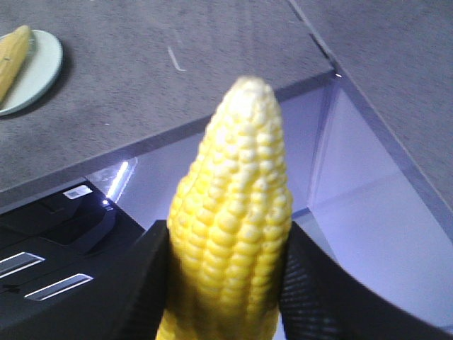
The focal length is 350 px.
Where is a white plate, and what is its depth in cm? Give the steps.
Location: (41, 65)
Edges: (19, 71), (50, 85)
Size in pixels = √((50 - 19)² + (85 - 71)²) = 34 px
True size ≈ 5.4 cm
Depth = focal length × true size / size in pixels = 350 × 5.4 / 34 = 55.6 cm
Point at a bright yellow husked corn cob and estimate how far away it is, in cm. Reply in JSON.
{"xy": [230, 216], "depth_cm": 9.5}
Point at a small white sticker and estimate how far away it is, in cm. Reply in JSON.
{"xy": [82, 190], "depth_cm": 53.1}
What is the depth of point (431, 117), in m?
0.488
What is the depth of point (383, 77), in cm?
53.3
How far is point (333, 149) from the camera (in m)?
0.676
